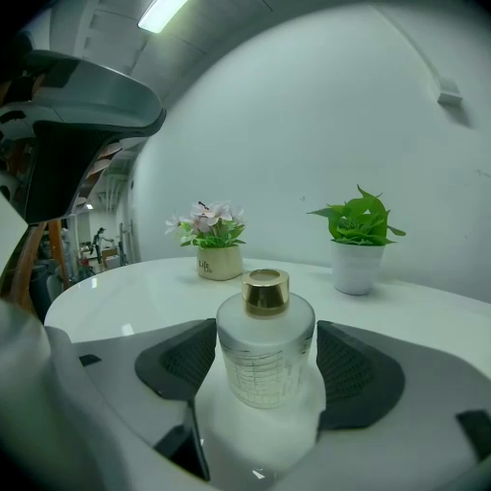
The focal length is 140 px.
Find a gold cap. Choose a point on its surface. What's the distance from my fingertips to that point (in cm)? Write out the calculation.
Where the fingertips would meet: pixel (255, 313), depth: about 10.7 cm
Gold cap: pixel (266, 290), depth: about 7.0 cm
Forward = object depth - fingertip depth = 7.0 - 10.7 = -3.7 cm
Right of the fingertips: about 0.8 cm
Down from the fingertips: about -3.1 cm
Distance = sqrt(forward^2 + right^2 + down^2) = sqrt((-3.7)^2 + 0.8^2 + (-3.1)^2) = 4.9 cm
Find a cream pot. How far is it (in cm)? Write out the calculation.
Pixel: (218, 261)
Opposite edges: (198, 264), (242, 262)
Apparent size = sqrt((242 - 198)^2 + (264 - 262)^2) = 44 px
Actual size: about 11.2 cm
Distance = focal length * actual size / apparent size = 140 * 11.2 / 44 = 35.6 cm
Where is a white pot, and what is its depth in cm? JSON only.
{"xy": [358, 267], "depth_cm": 23.1}
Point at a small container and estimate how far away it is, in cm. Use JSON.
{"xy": [266, 344], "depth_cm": 7.2}
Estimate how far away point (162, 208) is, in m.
1.131
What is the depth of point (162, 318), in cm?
18.3
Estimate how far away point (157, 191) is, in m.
1.189
